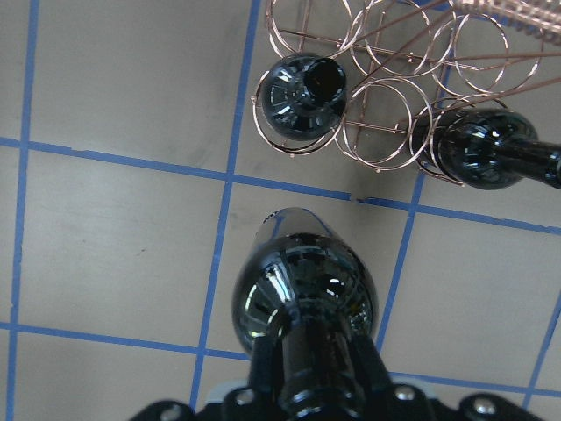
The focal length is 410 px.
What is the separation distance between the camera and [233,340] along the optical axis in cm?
54.6

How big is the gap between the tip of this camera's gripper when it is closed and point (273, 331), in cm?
2.0

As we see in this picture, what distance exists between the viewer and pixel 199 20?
1.512 ft

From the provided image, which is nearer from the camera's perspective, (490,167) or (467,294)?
(490,167)

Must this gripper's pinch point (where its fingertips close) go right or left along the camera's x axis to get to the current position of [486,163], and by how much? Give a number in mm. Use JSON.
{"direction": "right", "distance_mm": 156}

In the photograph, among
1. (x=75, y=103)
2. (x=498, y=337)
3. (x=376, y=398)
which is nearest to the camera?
(x=376, y=398)

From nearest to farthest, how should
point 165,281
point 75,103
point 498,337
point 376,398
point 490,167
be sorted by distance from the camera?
point 376,398 → point 490,167 → point 75,103 → point 165,281 → point 498,337

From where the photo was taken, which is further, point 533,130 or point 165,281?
point 165,281

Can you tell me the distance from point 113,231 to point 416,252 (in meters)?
0.390

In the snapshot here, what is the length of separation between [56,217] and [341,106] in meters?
0.381

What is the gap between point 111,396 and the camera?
0.554 metres

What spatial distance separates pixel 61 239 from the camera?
1.659 ft

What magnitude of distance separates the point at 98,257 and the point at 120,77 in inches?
8.77

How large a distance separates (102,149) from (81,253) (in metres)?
0.136

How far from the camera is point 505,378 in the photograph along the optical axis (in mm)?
582

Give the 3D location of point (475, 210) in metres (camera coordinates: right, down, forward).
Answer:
(0.246, 0.004, 0.526)

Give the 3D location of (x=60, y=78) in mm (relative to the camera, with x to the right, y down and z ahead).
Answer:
(-260, -150, 466)

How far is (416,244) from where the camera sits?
0.531m

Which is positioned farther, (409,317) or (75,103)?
(409,317)

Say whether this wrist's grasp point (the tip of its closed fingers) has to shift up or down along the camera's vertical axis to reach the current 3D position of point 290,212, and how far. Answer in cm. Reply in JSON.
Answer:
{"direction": "up", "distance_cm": 5.7}

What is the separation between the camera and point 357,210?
517 millimetres

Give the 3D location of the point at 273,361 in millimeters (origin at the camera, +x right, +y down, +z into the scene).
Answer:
(-4, 53, 139)

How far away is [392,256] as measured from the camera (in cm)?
53.3

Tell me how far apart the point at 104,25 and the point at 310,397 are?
48.1cm

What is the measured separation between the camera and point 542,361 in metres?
0.579

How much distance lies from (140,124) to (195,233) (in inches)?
5.83

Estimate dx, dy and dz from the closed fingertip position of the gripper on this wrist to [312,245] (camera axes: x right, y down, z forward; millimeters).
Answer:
(2, -43, 31)
